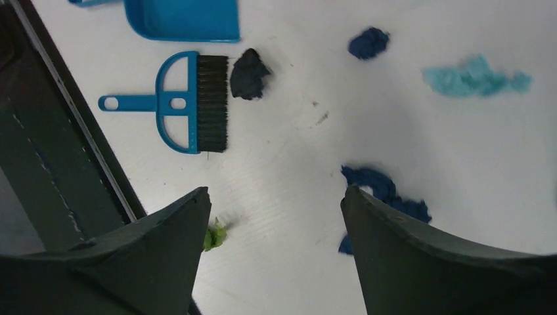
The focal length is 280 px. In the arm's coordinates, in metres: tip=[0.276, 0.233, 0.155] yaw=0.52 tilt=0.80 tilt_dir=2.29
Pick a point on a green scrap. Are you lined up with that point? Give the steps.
Green scrap: at (215, 235)
Spot straight below the gripper: (304, 163)
Error right in the image ~ -0.097 m
Error up in the image ~ -0.083 m
Image right, in the arm's axes = (cos(yaw), sin(yaw)) = (cos(0.52), sin(0.52)) = (0.868, 0.497)
Image up, in the arm's axes = (-sin(yaw), cos(yaw)) = (-0.497, 0.868)
Move = error right * image right + error up * image up = -0.097 * (0.868, 0.497) + (-0.083) * (-0.497, 0.868) = (-0.043, -0.120) m
Goal = tip + move = (0.276, 0.233) + (-0.043, -0.120) = (0.233, 0.113) m
Distance to move = sqrt((-0.043)**2 + (-0.120)**2) = 0.127 m
Lined up (within 0.02 m)? 0.127 >= 0.02, so no
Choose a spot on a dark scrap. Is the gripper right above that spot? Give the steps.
Dark scrap: at (250, 70)
Spot straight below the gripper: (304, 163)
Error right in the image ~ -0.048 m
Error up in the image ~ 0.090 m
Image right, in the arm's axes = (cos(yaw), sin(yaw)) = (cos(0.52), sin(0.52)) = (0.868, 0.497)
Image up, in the arm's axes = (-sin(yaw), cos(yaw)) = (-0.497, 0.868)
Move = error right * image right + error up * image up = -0.048 * (0.868, 0.497) + 0.090 * (-0.497, 0.868) = (-0.086, 0.054) m
Goal = tip + move = (0.276, 0.233) + (-0.086, 0.054) = (0.190, 0.287) m
Distance to move = sqrt((-0.086)**2 + 0.054**2) = 0.102 m
Lined up (within 0.02 m)? 0.102 >= 0.02, so no
